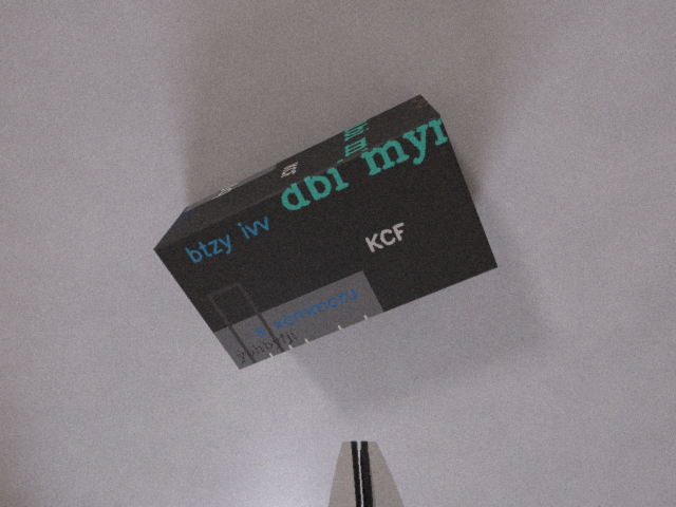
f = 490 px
Could you tell me how far apart the spot at pixel <454, 83> and the box at <330, 236> really are? A rough figure will do. Roughly 0.08m.
the depth at the box at <330, 236>? A rough figure will do. It's about 0.18m away.
Depth difference? the spot at pixel <567, 459> vs. the spot at pixel <298, 21>. A rough figure will do. 0.11m.
Report the point-to-point distance between the spot at pixel <513, 399> and the spot at pixel <118, 12>. A rough figure will do. Approximately 0.27m.
